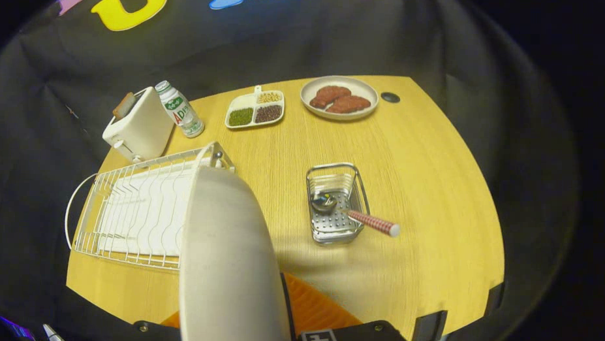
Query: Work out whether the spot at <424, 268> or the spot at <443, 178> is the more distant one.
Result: The spot at <443, 178>
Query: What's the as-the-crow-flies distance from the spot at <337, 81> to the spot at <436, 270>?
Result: 56.7 centimeters
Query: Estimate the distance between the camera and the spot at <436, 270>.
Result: 27.0 centimeters
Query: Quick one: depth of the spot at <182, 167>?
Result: 42.8 centimeters
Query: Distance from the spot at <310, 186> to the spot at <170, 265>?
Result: 30.7 centimeters
